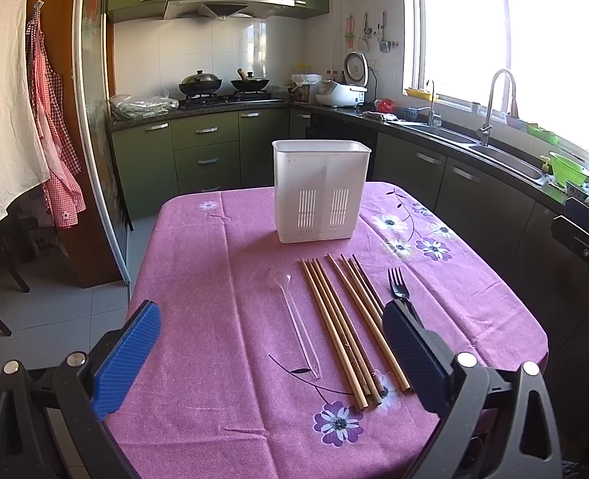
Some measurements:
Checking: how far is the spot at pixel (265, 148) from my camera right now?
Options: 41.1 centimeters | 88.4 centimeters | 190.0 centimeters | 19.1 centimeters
190.0 centimeters
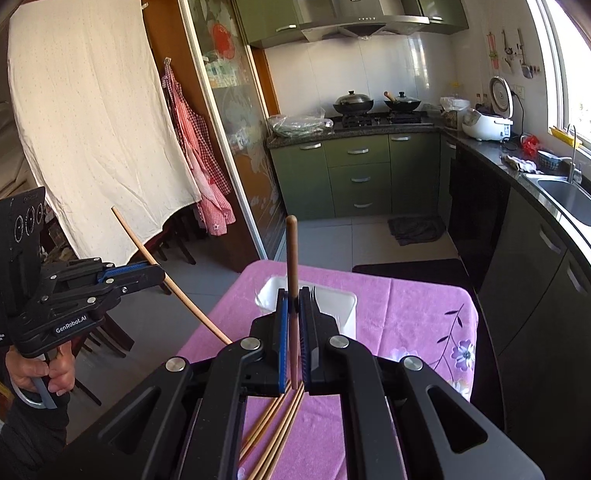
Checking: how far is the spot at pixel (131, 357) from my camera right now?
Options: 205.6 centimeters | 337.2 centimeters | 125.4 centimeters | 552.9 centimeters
125.4 centimeters
